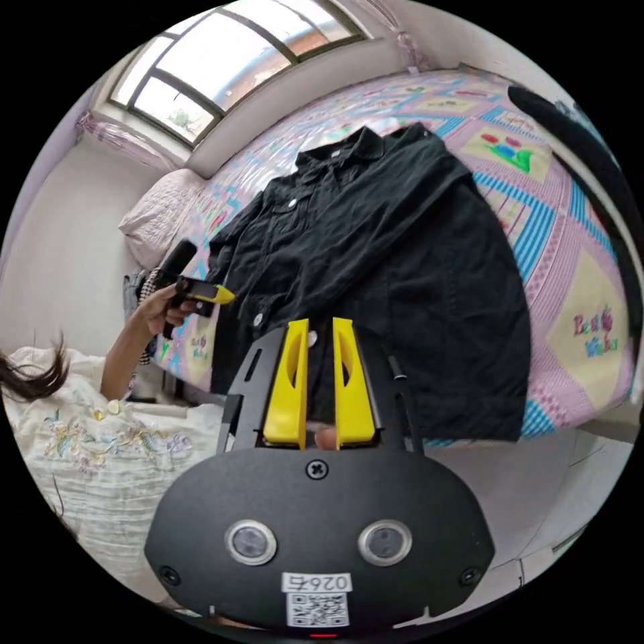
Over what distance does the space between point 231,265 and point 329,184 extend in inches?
13.03

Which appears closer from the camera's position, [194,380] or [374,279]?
[374,279]

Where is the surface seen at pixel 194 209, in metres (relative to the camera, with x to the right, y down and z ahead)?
(-1.233, -1.116, 1.358)

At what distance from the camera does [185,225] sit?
1.302 metres

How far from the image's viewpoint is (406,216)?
258 millimetres

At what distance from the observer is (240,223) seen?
506 mm

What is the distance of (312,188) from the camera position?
42.3 cm

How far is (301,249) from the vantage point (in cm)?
35.0

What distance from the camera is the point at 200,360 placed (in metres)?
0.502

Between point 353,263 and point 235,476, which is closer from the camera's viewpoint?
point 235,476

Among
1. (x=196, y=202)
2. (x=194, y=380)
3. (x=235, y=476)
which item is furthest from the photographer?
(x=196, y=202)

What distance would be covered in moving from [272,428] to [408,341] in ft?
0.729

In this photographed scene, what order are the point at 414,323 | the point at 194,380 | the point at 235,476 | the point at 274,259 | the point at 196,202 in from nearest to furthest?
the point at 235,476 < the point at 414,323 < the point at 274,259 < the point at 194,380 < the point at 196,202

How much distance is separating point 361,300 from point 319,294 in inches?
2.66

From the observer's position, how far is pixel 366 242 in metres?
0.289

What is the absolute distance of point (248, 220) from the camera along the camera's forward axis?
1.661ft

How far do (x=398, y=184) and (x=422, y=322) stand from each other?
0.267 meters

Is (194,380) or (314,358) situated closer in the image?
(314,358)

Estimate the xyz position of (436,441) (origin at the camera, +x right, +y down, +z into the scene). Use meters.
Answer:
(0.145, 0.146, 0.190)

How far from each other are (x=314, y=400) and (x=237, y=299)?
29.3 centimetres

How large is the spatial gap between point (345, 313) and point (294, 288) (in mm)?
110

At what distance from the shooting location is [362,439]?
2.38 inches

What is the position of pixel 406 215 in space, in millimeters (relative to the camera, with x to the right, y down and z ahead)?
(134, -179, 259)
